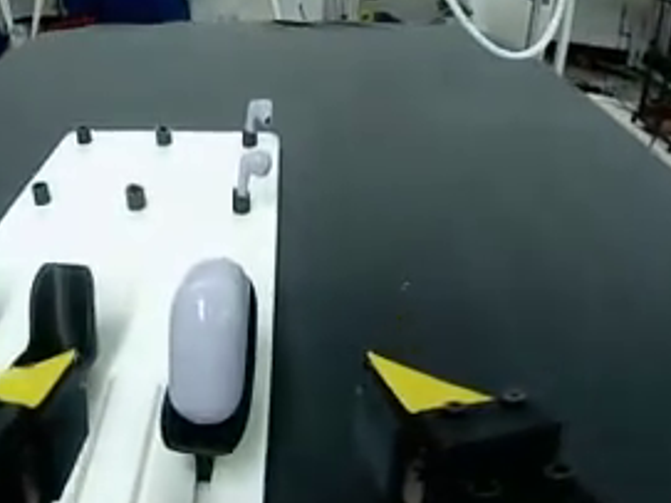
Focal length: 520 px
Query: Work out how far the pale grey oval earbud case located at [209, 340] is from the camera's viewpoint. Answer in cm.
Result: roughly 15.2 cm
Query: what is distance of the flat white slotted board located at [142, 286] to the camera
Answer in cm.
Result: roughly 23.3 cm
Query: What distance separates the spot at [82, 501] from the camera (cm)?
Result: roughly 14.6 cm
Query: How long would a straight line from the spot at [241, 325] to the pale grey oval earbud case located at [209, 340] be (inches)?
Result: roughly 0.5 in
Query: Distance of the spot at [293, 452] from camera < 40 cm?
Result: yes
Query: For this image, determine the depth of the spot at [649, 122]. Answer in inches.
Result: roughly 99.3 in
